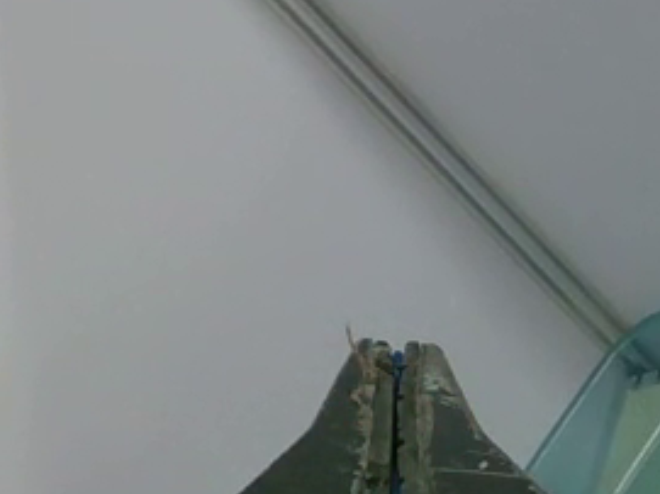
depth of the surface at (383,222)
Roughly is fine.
Close to 101cm.
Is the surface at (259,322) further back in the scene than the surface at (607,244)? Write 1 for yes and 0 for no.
0
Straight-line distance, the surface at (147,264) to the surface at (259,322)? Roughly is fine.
Roughly 11cm in a straight line.
